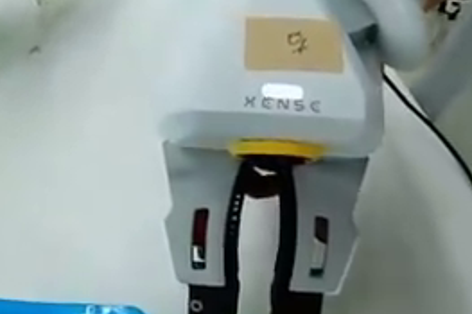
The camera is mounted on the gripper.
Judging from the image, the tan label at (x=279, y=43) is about 2.5 centimetres long.
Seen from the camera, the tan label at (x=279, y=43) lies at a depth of 9.4 centimetres.
